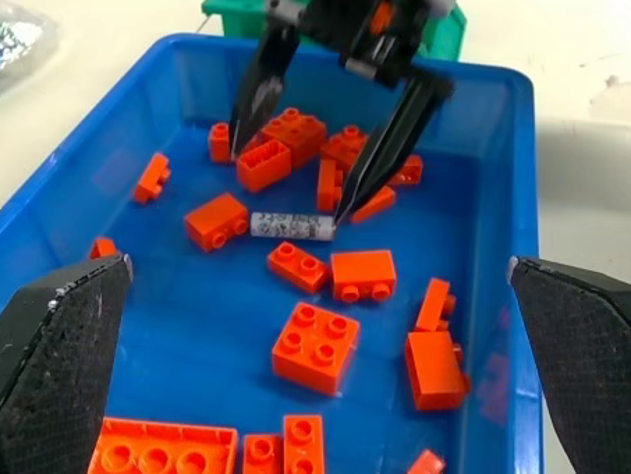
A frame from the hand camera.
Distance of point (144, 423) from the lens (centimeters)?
21.5 cm

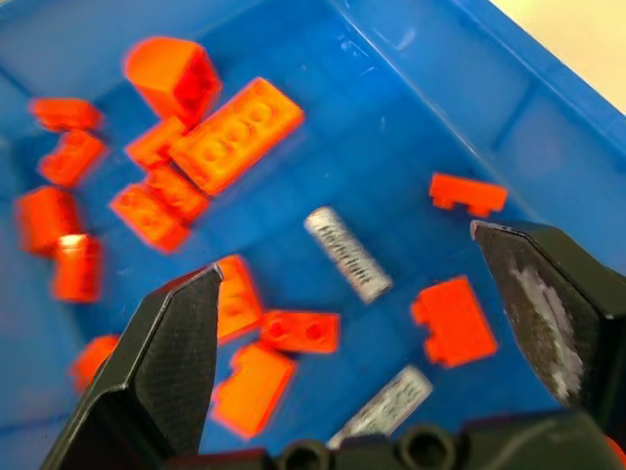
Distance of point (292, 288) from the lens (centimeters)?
17.4 cm

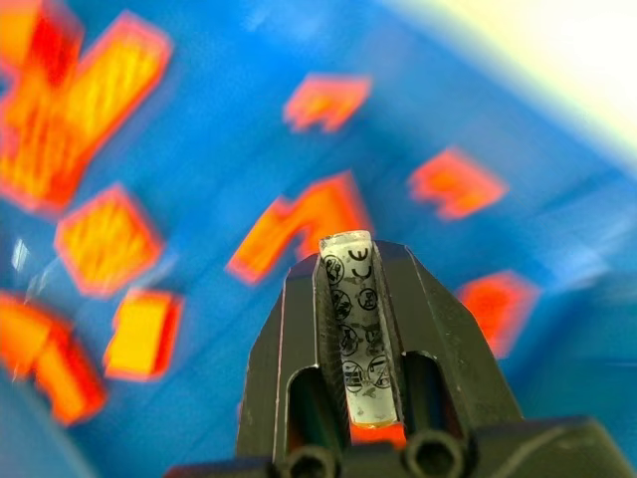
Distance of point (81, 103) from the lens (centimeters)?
18.3 cm

